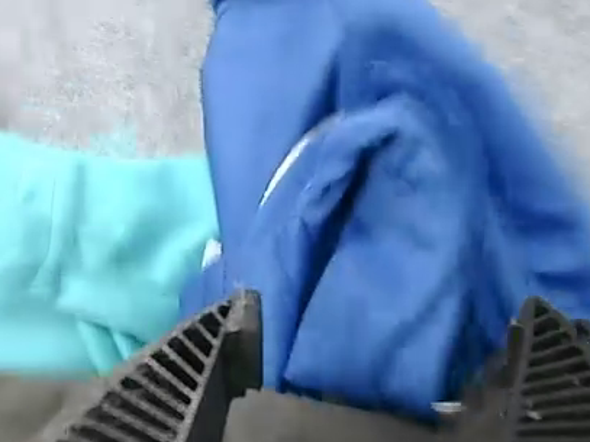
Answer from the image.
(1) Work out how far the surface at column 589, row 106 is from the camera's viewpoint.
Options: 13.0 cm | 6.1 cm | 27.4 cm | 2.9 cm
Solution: 27.4 cm
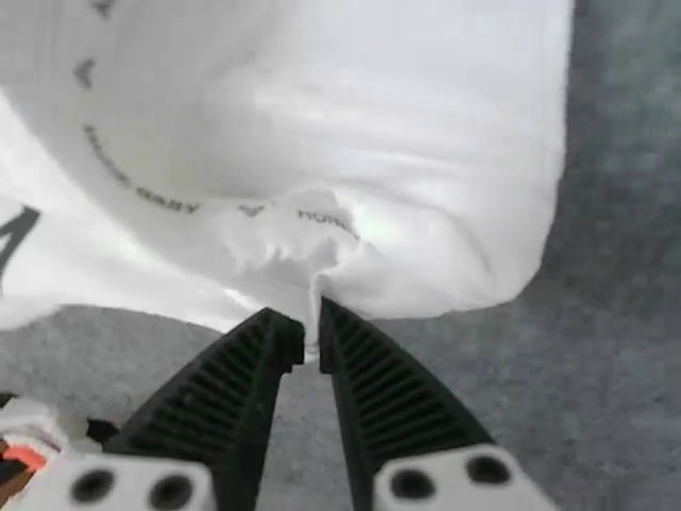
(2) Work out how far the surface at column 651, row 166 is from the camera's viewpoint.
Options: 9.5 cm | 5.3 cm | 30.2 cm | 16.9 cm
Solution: 9.5 cm
